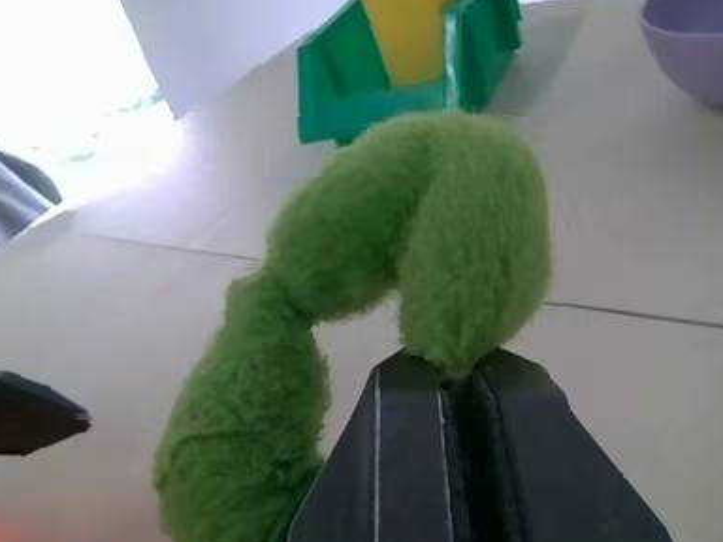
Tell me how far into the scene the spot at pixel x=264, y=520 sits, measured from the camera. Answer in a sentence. Measured from the camera, the spot at pixel x=264, y=520 is 94 millimetres away.
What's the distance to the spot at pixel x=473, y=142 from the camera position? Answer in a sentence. The spot at pixel x=473, y=142 appears at a camera distance of 97 millimetres.
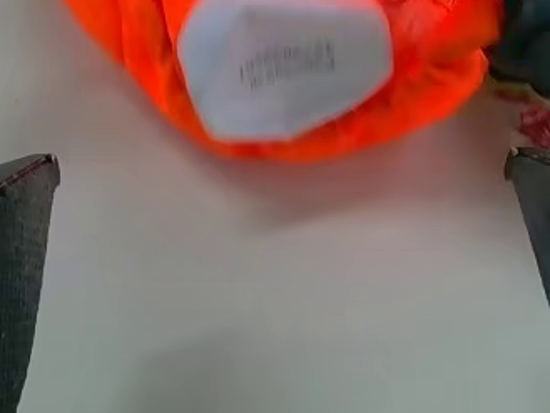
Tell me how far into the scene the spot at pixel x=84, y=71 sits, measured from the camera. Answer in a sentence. Measured from the camera, the spot at pixel x=84, y=71 is 177 millimetres away.
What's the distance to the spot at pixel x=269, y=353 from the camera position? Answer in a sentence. The spot at pixel x=269, y=353 appears at a camera distance of 135 millimetres.
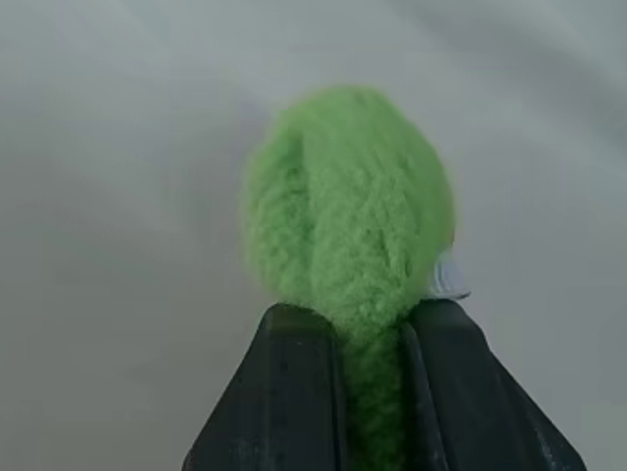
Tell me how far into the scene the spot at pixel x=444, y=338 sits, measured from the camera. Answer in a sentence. Measured from the camera, the spot at pixel x=444, y=338 is 77 millimetres away.
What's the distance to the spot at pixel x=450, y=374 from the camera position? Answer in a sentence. The spot at pixel x=450, y=374 appears at a camera distance of 71 millimetres.
